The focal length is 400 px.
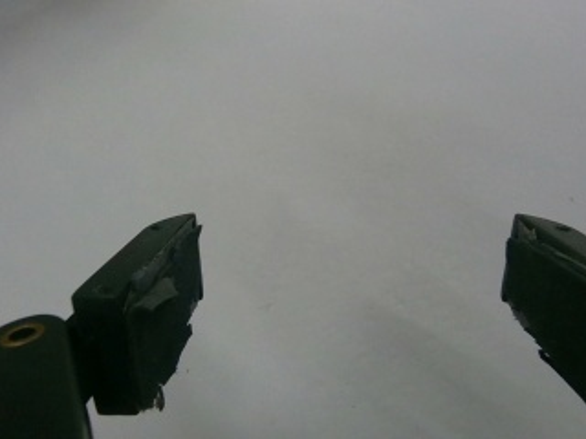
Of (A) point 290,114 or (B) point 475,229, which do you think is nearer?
(B) point 475,229

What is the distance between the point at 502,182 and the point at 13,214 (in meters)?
0.24

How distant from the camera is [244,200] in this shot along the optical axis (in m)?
0.19

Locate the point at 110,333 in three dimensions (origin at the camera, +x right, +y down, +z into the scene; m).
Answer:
(-0.030, 0.019, 0.067)

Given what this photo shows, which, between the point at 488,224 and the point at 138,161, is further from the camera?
the point at 138,161

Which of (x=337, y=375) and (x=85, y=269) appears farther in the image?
(x=85, y=269)

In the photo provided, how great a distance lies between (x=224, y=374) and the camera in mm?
156

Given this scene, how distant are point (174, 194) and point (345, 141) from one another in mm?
89

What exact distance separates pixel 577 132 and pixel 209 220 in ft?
0.57

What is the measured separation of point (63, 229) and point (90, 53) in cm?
13.8

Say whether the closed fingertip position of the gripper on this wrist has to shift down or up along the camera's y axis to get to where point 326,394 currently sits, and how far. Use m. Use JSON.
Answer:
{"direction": "down", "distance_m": 0.057}

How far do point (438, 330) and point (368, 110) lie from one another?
0.375 feet

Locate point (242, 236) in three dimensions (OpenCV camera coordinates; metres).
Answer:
(-0.023, 0.008, 0.184)

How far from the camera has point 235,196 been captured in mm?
195

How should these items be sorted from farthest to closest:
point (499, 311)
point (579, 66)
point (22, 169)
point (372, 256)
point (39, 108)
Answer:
point (39, 108) > point (22, 169) > point (579, 66) > point (372, 256) > point (499, 311)

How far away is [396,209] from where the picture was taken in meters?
0.17

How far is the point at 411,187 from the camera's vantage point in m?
0.18

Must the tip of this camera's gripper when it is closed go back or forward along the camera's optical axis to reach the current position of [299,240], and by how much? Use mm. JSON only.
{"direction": "forward", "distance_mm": 65}

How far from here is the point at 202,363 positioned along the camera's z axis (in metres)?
0.16

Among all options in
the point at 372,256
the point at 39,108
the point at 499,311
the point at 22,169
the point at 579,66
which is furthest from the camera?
the point at 39,108

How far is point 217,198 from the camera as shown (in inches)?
7.74

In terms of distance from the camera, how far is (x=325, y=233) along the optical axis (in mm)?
176

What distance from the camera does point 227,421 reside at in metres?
0.15

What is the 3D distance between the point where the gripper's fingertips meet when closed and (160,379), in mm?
58

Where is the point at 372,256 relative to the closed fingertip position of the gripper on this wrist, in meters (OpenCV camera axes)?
(0.019, 0.009, 0.054)

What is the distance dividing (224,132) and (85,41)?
5.87 inches

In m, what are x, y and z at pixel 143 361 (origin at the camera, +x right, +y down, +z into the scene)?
(-0.026, 0.025, 0.071)
